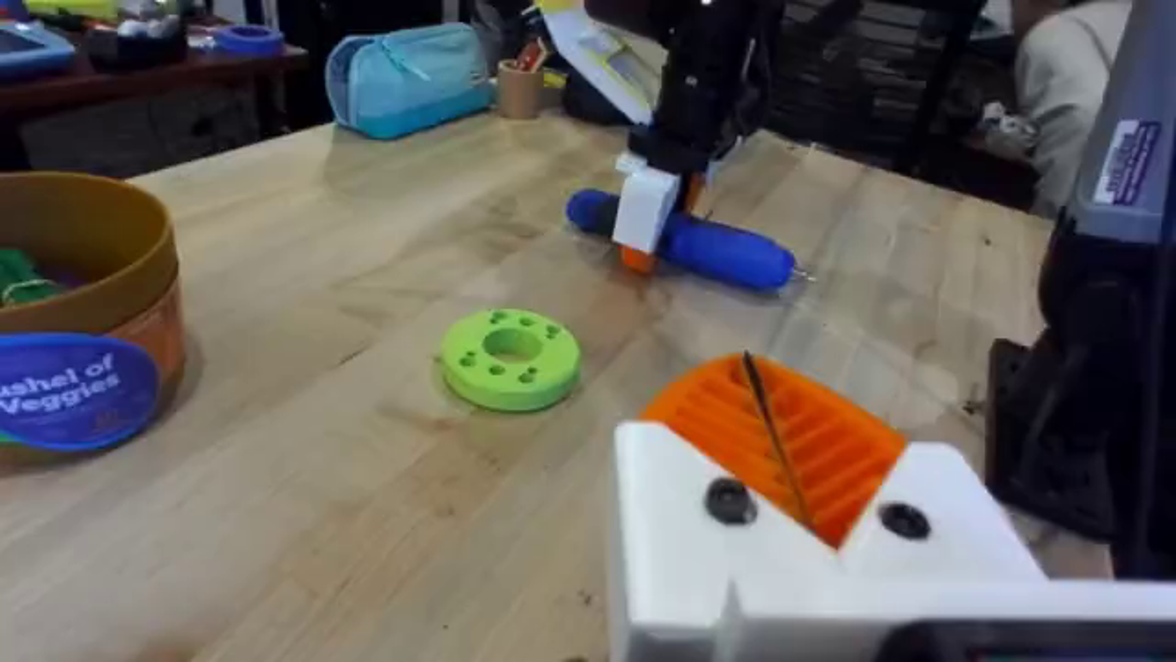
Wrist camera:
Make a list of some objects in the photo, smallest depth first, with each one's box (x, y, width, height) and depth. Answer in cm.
brown plastic bucket: [0, 173, 184, 241]; 38.1 cm
green round disc: [439, 309, 142, 103]; 44.5 cm
light blue pencil case: [325, 24, 167, 116]; 72.9 cm
brown cup: [498, 59, 46, 61]; 84.0 cm
blue tape roll: [213, 26, 72, 29]; 126.9 cm

